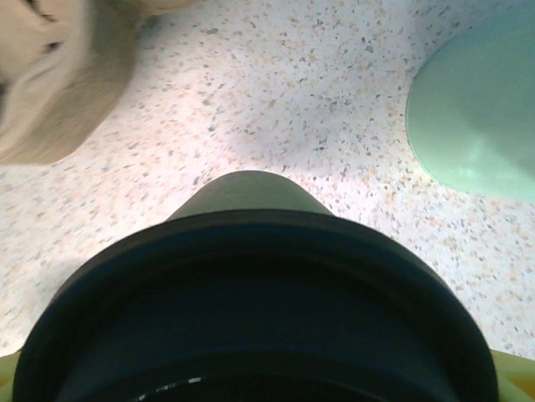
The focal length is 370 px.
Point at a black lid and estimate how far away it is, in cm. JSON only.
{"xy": [248, 301], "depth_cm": 5.7}
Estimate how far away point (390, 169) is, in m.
0.248
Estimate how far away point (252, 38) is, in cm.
23.3
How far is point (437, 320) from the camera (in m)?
0.065
